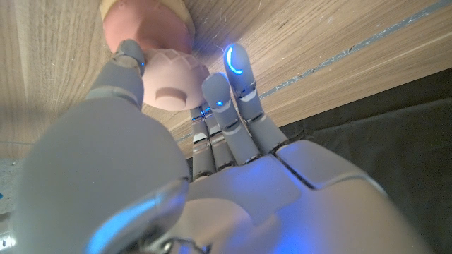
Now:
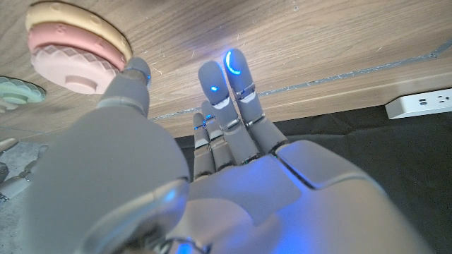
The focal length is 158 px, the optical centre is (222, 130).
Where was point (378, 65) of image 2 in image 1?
out of view
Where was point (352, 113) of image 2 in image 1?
out of view
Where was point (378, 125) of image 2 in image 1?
out of view
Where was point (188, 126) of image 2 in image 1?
hidden
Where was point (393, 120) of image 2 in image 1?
out of view
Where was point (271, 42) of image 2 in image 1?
out of view
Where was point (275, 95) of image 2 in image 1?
[381, 43]
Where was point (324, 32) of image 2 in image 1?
out of view
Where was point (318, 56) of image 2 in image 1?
out of view
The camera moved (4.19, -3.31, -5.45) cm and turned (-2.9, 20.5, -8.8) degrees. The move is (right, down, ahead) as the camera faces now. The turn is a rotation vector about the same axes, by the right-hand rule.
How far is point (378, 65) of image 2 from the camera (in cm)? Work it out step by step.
Same point in image 1: out of view, so can't triangulate
Estimated depth ≈ 28.3 cm
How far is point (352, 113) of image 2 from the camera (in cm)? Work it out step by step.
Same point in image 1: out of view, so can't triangulate
Estimated depth ≈ 51.2 cm
